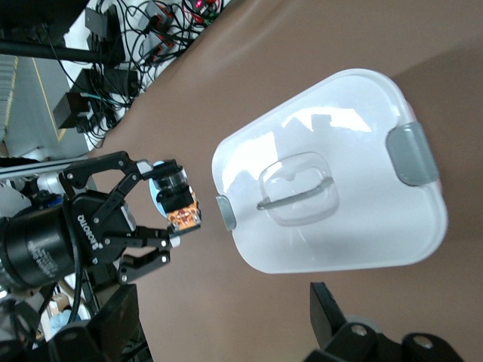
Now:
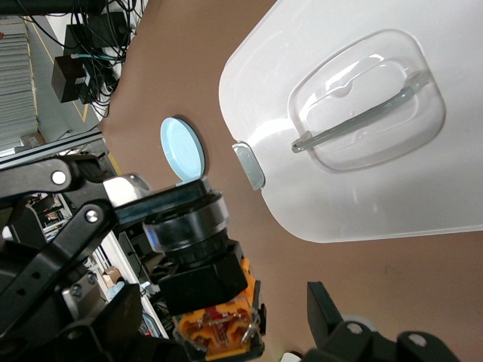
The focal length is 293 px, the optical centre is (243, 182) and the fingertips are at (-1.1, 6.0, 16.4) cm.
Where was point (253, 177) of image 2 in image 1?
[227, 221]
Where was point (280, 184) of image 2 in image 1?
[246, 228]
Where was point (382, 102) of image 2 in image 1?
[309, 189]
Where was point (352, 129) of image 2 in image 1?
[293, 201]
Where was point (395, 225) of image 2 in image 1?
[316, 262]
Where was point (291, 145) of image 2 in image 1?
[256, 204]
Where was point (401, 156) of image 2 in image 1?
[318, 221]
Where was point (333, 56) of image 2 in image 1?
[286, 157]
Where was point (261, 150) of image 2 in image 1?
[236, 204]
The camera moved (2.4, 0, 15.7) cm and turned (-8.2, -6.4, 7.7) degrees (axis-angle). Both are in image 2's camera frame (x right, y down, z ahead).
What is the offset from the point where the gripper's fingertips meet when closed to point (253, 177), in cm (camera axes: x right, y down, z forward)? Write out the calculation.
In image 1: (227, 221)
Lens distortion: small, but the parallax is too slight for a reliable depth
Estimated depth ≈ 35.8 cm
Right of the camera = (x - centre x) × depth / focal length = (253 - 243) × 35.8 / 293 = 1.2 cm
Down from the camera = (y - centre y) × depth / focal length = (177 - 182) × 35.8 / 293 = -0.6 cm
Offset = (right, down, depth) - fingertips = (1.2, -0.6, 35.8) - (-1.1, 6.0, 16.4) = (2.3, -6.6, 19.4) cm
Between the fingers? no
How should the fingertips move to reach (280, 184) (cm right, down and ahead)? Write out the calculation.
In image 1: (246, 228)
Lens distortion: small
With the camera's turn undone = (246, 228) rotated by (8.2, 6.4, -7.7) degrees = (282, 183)
Disparity in x = 282 - 280 = 2 px, too small to triangulate
Estimated depth ≈ 33.9 cm
Right of the camera = (x - centre x) × depth / focal length = (280 - 243) × 33.9 / 293 = 4.3 cm
Down from the camera = (y - centre y) × depth / focal length = (184 - 182) × 33.9 / 293 = 0.2 cm
Offset = (right, down, depth) - fingertips = (4.3, 0.2, 33.9) - (-1.1, 6.0, 16.4) = (5.4, -5.8, 17.5) cm
Between the fingers? no
